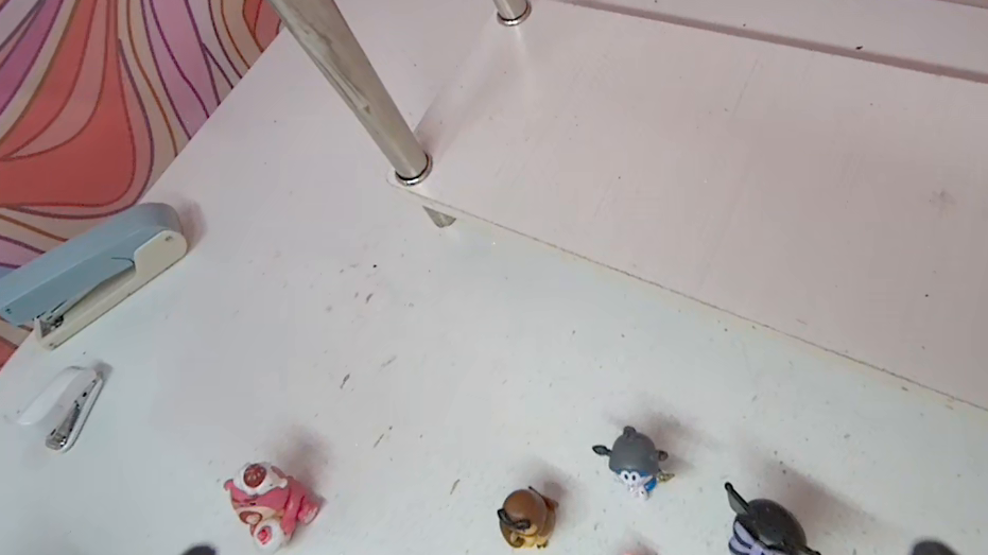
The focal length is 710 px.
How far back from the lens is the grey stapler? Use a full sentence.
The z-distance from the camera to the grey stapler is 61.6 cm.
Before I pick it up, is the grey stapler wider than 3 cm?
Yes.
